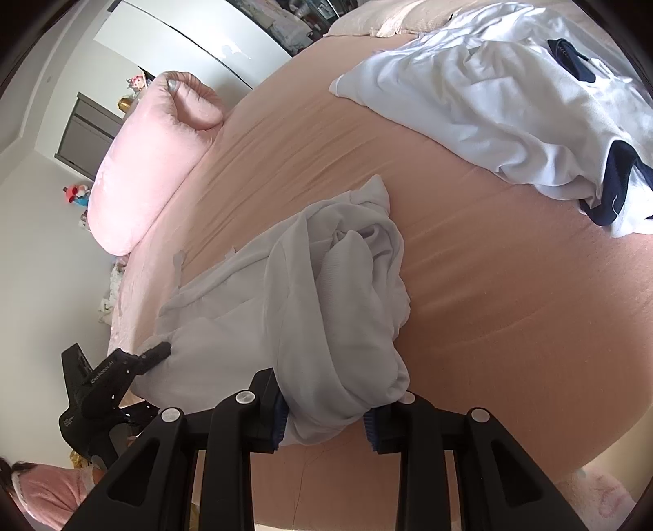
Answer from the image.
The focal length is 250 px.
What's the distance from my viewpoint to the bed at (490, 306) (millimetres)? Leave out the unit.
100
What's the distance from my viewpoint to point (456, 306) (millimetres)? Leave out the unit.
111
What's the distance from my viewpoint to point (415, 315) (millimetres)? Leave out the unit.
123
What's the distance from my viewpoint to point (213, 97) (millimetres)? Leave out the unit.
772
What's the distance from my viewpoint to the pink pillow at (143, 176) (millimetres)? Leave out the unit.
663
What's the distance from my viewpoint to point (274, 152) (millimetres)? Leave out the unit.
332
